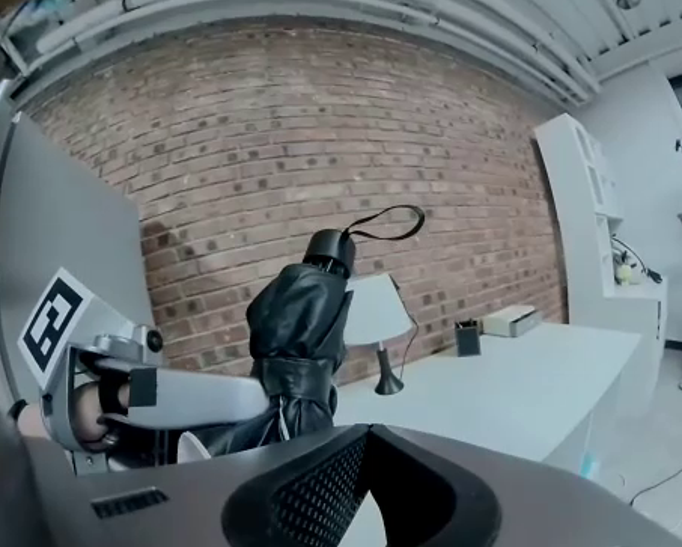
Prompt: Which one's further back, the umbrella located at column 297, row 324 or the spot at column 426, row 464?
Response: umbrella located at column 297, row 324

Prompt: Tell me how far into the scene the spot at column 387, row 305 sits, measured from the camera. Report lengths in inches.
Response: 23.1

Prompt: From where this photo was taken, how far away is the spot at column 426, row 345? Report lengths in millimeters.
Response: 844

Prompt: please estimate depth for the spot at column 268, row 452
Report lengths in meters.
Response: 0.073

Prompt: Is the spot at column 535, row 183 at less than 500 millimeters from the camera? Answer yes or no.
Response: No.

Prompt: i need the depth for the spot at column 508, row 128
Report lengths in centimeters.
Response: 108.7

